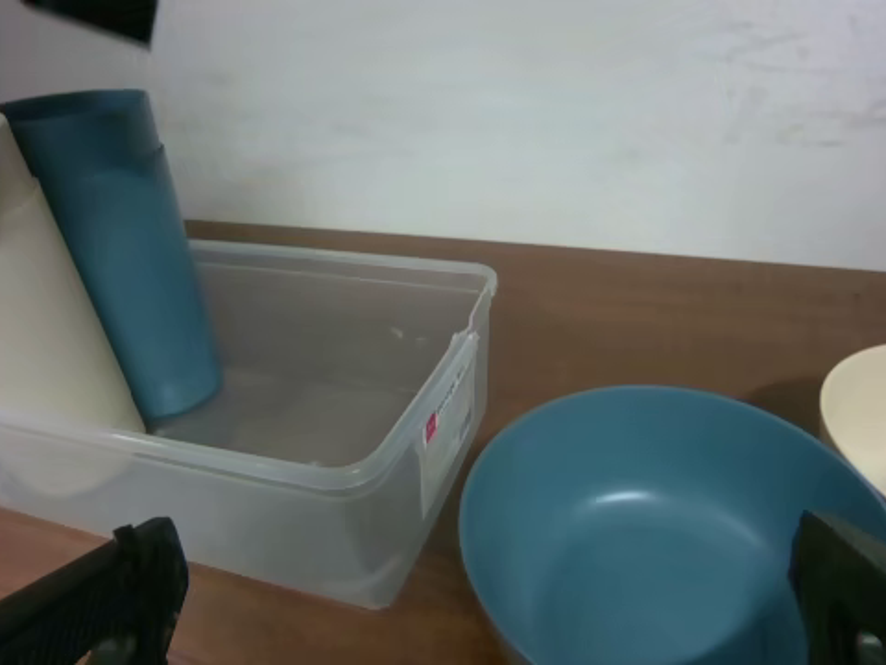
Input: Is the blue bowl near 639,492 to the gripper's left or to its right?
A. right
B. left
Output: A
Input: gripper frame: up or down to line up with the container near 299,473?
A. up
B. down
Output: B
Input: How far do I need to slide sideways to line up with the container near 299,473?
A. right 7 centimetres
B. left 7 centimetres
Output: B
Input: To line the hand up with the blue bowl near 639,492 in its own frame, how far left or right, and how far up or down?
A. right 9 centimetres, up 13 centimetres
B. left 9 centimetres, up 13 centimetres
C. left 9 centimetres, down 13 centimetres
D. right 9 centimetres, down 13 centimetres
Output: D
